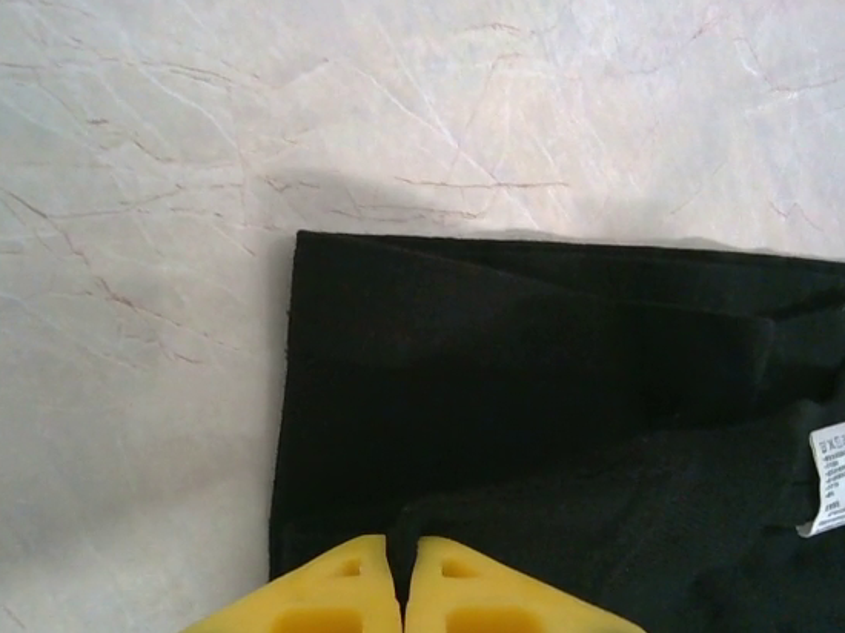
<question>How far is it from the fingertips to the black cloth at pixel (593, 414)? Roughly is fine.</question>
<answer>approx 74 mm</answer>
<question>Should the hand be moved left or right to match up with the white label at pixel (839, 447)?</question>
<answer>Right, no doubt.</answer>
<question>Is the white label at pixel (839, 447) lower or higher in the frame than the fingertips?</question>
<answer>The white label at pixel (839, 447) is higher in the frame.</answer>
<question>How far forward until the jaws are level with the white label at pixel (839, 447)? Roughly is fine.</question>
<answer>Roughly 60 mm.</answer>
